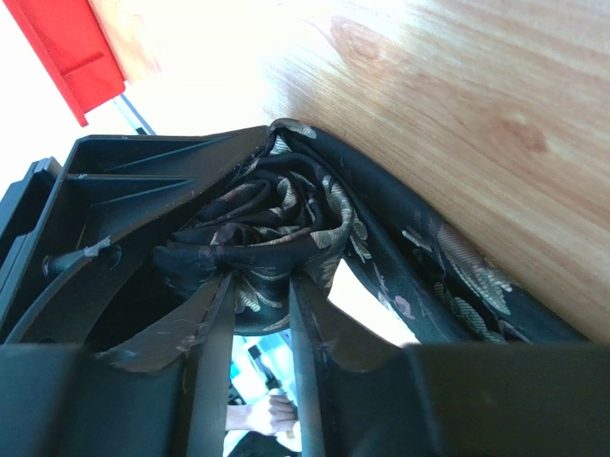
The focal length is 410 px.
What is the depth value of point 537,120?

Roughly 3.1 inches.

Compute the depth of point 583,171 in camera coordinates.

Roughly 3.0 inches.

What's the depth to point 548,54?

Roughly 2.8 inches.

